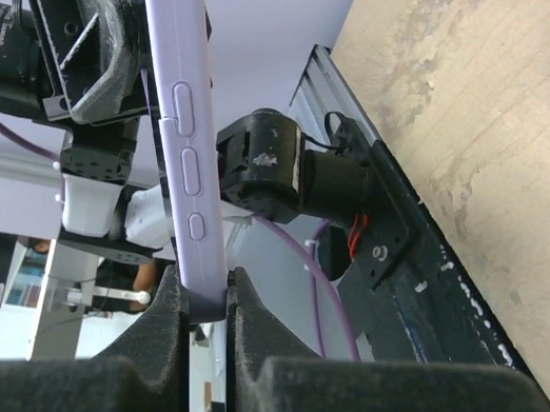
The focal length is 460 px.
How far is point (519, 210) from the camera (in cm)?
27.4
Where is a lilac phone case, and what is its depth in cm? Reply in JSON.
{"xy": [189, 179], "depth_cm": 9.8}
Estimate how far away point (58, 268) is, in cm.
122.3
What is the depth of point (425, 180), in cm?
36.8
